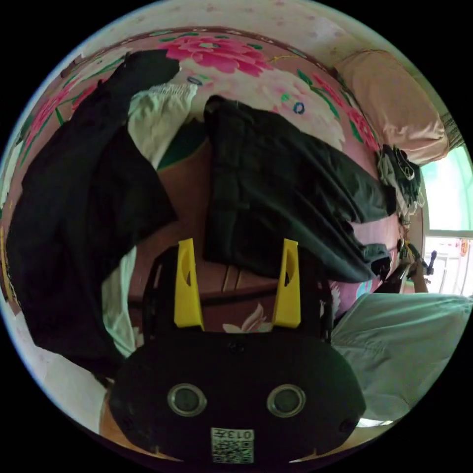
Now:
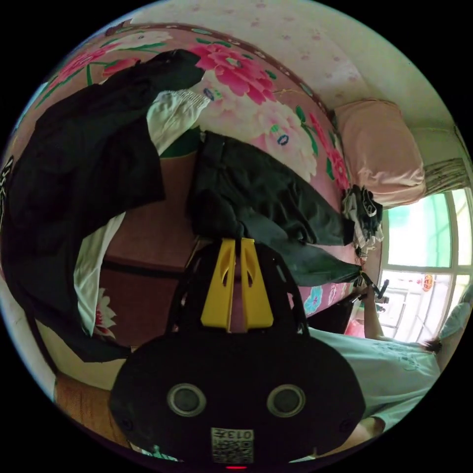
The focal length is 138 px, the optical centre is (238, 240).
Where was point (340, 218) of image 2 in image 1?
[379, 185]
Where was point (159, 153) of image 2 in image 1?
[155, 166]
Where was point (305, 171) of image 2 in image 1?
[334, 138]
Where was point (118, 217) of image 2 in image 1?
[130, 253]
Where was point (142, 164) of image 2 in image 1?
[137, 187]
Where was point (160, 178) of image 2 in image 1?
[164, 196]
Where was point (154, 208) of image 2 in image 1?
[168, 232]
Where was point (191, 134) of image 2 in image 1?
[190, 129]
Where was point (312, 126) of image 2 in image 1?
[321, 87]
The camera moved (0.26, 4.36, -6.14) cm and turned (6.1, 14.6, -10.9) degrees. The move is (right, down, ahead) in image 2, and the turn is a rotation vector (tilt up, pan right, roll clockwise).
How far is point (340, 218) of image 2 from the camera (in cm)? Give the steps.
Same point in image 1: (379, 185)
Lens distortion: too large to triangulate
Depth by eye ≈ 68.3 cm
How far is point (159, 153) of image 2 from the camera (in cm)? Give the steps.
Same point in image 1: (155, 166)
Lens distortion: too large to triangulate
Depth by eye ≈ 22.7 cm
